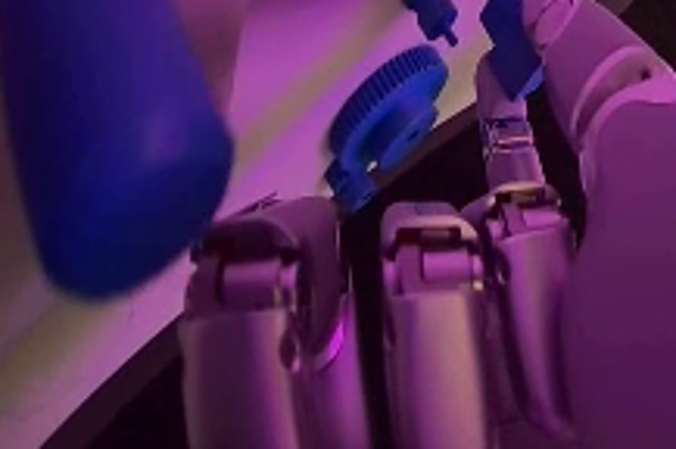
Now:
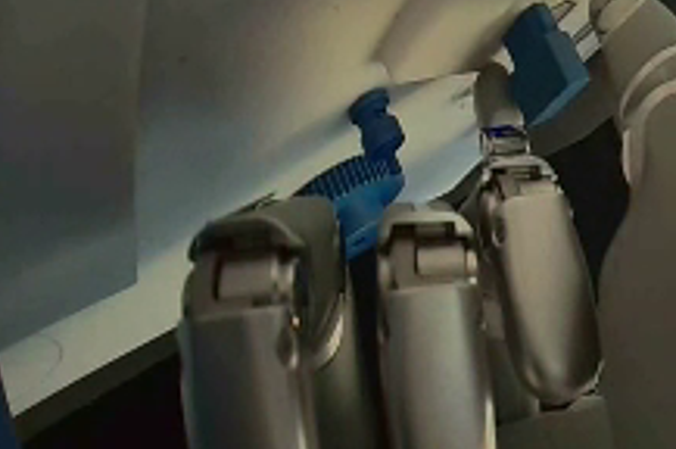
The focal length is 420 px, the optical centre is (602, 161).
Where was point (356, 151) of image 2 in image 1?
[411, 37]
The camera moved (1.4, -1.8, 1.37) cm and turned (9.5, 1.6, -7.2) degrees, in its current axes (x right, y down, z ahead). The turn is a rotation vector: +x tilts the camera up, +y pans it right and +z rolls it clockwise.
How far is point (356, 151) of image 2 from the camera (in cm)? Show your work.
Match in image 1: (411, 37)
Lens distortion: too large to triangulate
Depth ≈ 14.7 cm
